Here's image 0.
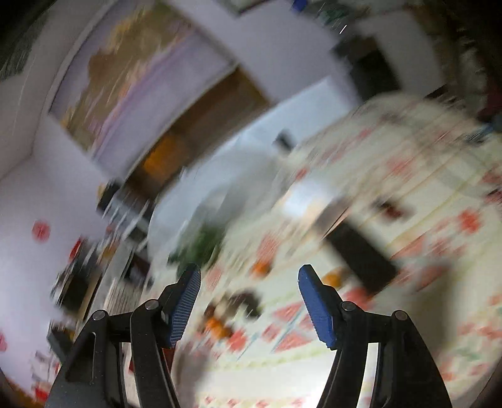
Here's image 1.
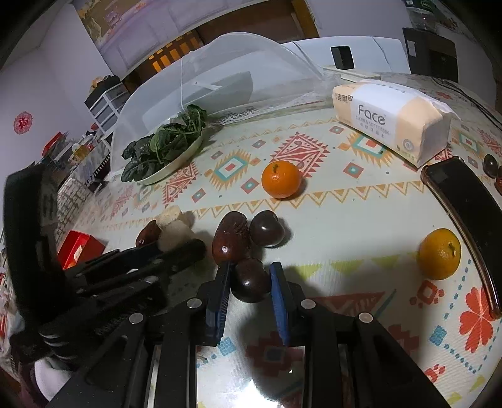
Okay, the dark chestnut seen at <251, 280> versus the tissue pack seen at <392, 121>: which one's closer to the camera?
the dark chestnut
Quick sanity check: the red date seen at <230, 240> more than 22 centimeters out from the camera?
nope
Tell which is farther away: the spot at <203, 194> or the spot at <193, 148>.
the spot at <193, 148>
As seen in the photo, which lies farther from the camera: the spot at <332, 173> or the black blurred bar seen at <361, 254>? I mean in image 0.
the spot at <332, 173>
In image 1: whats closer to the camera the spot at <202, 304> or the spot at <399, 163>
the spot at <202, 304>
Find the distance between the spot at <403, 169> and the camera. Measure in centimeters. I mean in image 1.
14.5 centimeters
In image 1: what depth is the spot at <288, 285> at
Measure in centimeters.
9.3 centimeters
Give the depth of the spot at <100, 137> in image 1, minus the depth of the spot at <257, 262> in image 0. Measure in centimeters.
79.3 centimeters
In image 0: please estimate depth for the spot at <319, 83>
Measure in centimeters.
74.8 centimeters
